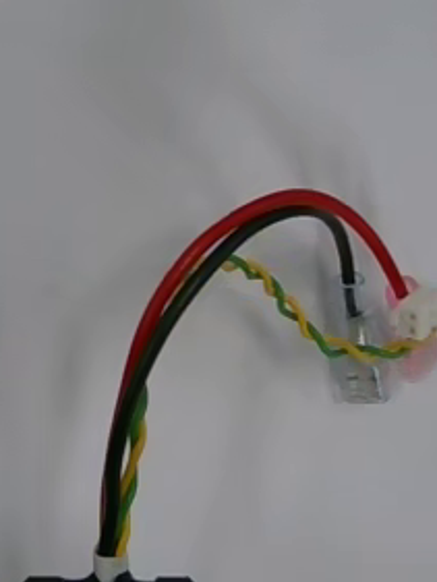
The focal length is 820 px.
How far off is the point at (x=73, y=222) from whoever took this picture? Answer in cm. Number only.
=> 12.0
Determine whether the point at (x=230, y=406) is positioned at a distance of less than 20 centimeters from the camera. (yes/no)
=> Yes
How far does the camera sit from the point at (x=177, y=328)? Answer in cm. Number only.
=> 13.0
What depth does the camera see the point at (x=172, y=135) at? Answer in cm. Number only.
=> 11.9
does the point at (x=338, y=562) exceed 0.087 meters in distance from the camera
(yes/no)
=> Yes
